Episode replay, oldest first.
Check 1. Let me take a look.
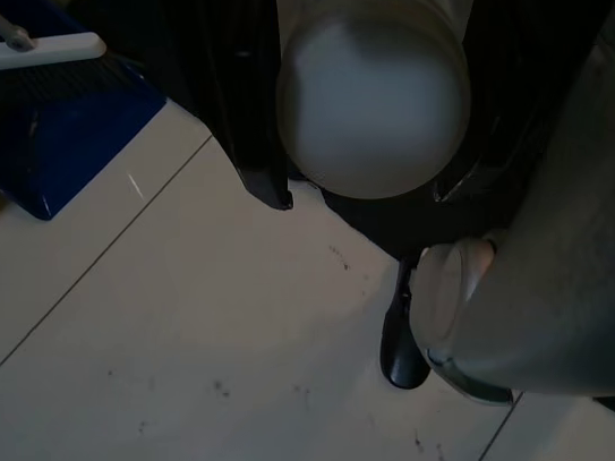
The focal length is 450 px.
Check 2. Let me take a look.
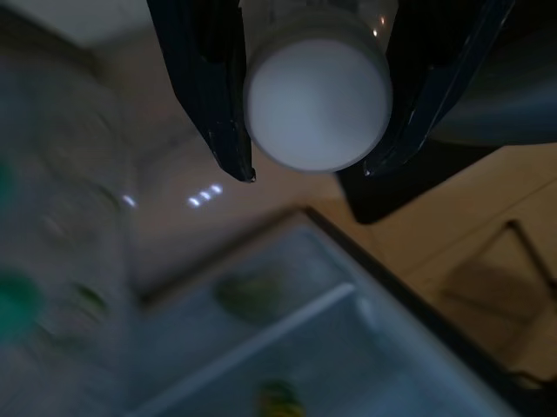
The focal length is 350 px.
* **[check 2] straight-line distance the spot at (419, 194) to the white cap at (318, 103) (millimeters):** 831
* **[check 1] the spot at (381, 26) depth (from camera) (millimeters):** 71
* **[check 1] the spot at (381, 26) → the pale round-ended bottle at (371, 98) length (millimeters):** 11
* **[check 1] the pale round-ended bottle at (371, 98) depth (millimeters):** 75
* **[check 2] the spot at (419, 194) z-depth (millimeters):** 837
